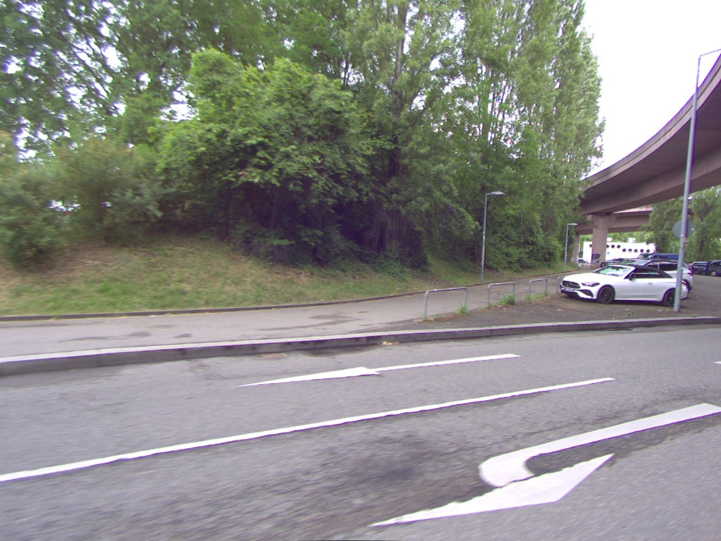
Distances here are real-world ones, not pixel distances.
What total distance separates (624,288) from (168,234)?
1571cm

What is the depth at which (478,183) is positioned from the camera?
28.0 metres

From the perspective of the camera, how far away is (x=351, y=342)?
8.17 m

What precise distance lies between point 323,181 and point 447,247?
15.9 meters

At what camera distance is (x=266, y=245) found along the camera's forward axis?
43.0ft

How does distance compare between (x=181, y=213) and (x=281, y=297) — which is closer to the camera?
(x=281, y=297)

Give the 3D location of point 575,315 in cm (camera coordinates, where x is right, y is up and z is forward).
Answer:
(579, -117, 1202)

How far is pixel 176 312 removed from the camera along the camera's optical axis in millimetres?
8925

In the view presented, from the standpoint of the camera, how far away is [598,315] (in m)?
12.2

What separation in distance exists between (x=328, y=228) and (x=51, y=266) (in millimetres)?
7825

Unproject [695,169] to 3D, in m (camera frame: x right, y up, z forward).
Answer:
(30.89, 8.90, 41.44)

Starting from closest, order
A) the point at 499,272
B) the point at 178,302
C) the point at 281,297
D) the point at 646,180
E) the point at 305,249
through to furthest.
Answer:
the point at 178,302 → the point at 281,297 → the point at 305,249 → the point at 499,272 → the point at 646,180

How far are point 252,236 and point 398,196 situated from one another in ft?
20.1

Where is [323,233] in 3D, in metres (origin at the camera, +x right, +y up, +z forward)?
(-1.25, 1.20, 14.86)

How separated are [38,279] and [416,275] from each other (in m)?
12.8

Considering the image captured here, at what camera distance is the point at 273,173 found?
11.7m

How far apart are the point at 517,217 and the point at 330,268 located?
2237cm

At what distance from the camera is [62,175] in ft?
33.9

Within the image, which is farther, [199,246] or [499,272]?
[499,272]

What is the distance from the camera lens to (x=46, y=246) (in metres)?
10.4

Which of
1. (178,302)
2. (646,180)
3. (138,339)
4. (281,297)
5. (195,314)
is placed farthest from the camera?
(646,180)

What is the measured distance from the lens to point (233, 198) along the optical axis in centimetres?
1314
